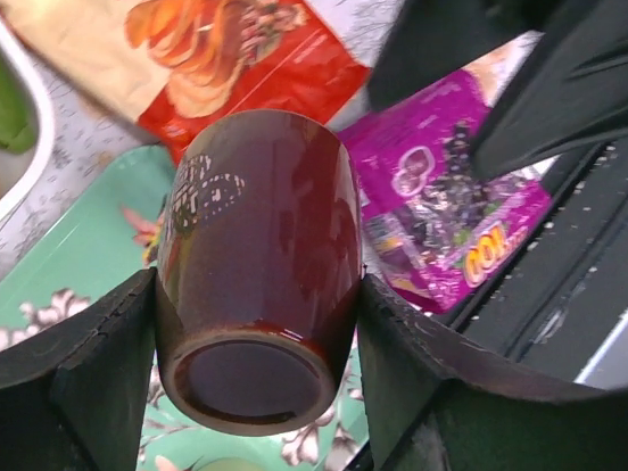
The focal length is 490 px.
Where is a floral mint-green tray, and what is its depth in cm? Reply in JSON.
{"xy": [60, 277], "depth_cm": 38.2}
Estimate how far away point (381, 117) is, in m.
0.370
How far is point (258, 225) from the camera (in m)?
0.121
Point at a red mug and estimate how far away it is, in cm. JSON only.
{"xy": [258, 259], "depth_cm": 11.4}
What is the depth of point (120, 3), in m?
0.362
